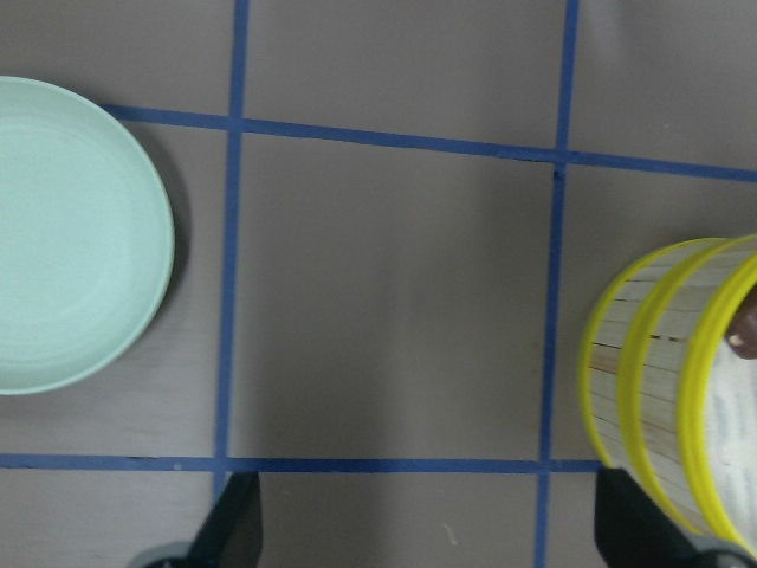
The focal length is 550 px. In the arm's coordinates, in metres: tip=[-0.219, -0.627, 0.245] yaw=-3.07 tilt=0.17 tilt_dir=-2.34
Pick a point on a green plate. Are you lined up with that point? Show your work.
Green plate: at (85, 207)
Going straight down, the gripper lands at: (356, 367)
Offset right in the picture ≈ -0.185 m
Offset up in the picture ≈ 0.116 m
Picture right, in the arm's axes = (cos(yaw), sin(yaw)) = (cos(-3.07), sin(-3.07)) = (-0.997, -0.072)
Picture up, in the arm's axes = (-sin(yaw), cos(yaw)) = (0.072, -0.997)
Move = offset right * picture right + offset up * picture up = -0.185 * (-0.997, -0.072) + 0.116 * (0.072, -0.997) = (0.193, -0.102) m
Target = tip + move = (-0.219, -0.627) + (0.193, -0.102) = (-0.026, -0.729) m
Distance to move = sqrt(0.193^2 + (-0.102)^2) = 0.218 m
Lined up (within 0.02 m)? 0.218 >= 0.02, so no
